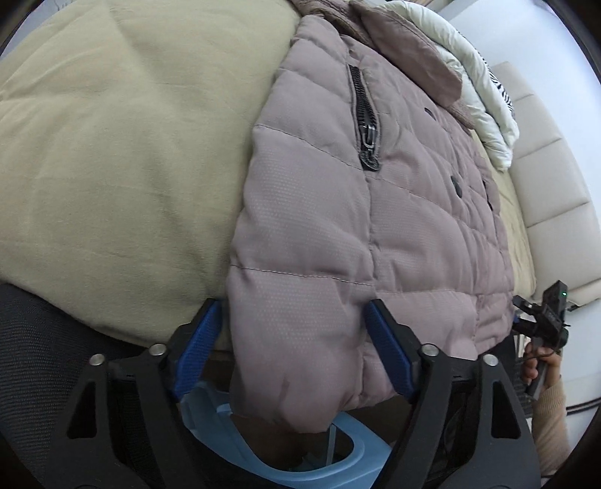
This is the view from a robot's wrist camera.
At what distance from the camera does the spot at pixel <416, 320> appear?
0.12 meters
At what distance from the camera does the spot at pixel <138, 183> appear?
0.09 meters
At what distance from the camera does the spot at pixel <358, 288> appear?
0.11 meters
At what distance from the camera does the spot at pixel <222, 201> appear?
0.11 meters
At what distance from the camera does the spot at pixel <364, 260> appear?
0.11 meters
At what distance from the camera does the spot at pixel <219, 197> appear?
0.11 meters
